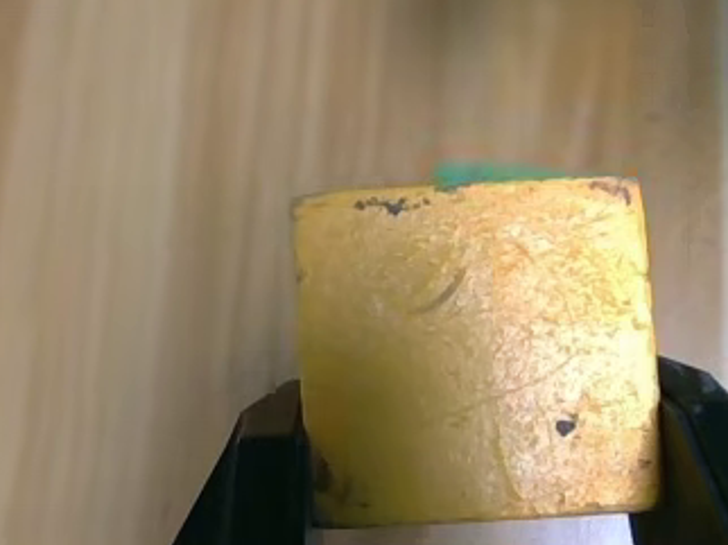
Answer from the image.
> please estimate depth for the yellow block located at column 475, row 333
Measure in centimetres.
approximately 10.7 cm
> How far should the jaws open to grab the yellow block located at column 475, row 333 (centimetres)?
approximately 4.2 cm
